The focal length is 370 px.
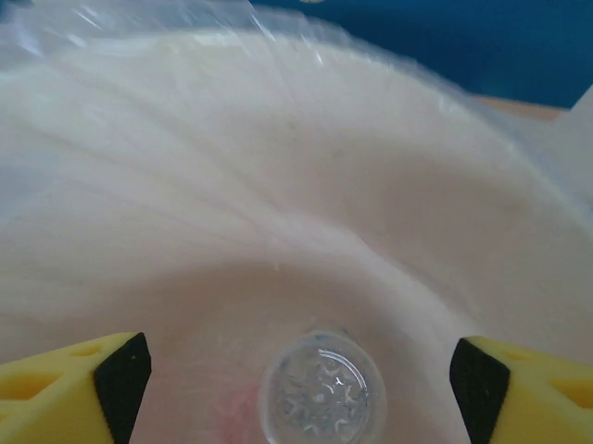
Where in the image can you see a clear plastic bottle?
(321, 389)

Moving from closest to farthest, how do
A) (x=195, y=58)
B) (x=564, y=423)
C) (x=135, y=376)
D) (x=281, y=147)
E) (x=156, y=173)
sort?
(x=564, y=423) < (x=135, y=376) < (x=195, y=58) < (x=281, y=147) < (x=156, y=173)

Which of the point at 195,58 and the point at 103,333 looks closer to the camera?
the point at 195,58

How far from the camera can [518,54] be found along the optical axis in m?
0.28

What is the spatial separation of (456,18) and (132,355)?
0.988 ft

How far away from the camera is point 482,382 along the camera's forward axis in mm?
80

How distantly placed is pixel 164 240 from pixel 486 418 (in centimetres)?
19.5

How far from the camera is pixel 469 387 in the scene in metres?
0.09

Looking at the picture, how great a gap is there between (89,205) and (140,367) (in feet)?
0.41

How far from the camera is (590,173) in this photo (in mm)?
360

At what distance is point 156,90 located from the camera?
139 mm

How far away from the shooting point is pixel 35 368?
7.2cm

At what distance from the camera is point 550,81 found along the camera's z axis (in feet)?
0.94

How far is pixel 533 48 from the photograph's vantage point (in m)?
0.27

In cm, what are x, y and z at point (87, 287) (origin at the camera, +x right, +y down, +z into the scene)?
(-12.5, 3.9, 21.8)

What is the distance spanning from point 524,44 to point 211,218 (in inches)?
10.30

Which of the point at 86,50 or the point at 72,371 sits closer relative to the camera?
the point at 72,371

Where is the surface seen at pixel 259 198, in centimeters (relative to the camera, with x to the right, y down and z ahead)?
(-1.8, -1.2, 19.2)
